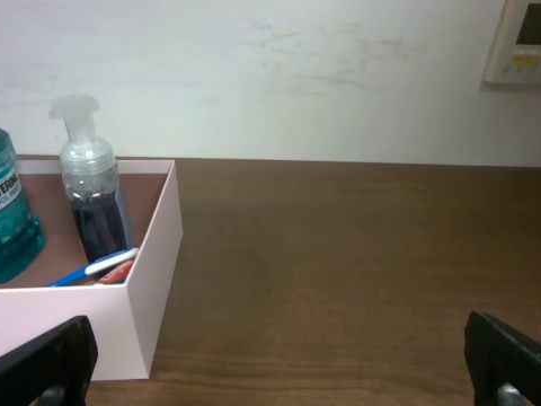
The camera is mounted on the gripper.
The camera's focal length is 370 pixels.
The distance from the camera to the point at <109, 126> comes out to 608mm.
Of the point at <202, 143> and the point at <189, 361>, the more distant from the viewpoint is the point at <202, 143>.
The actual distance between the point at <189, 361> and the point at <92, 318> is close to 88mm.
In camera coordinates, the point at <223, 370> has a depth of 277mm.
From where the picture was taken, the point at <224, 368> is about 279mm away.
Seen from the camera, the point at <309, 102> lies at a depth of 588mm.
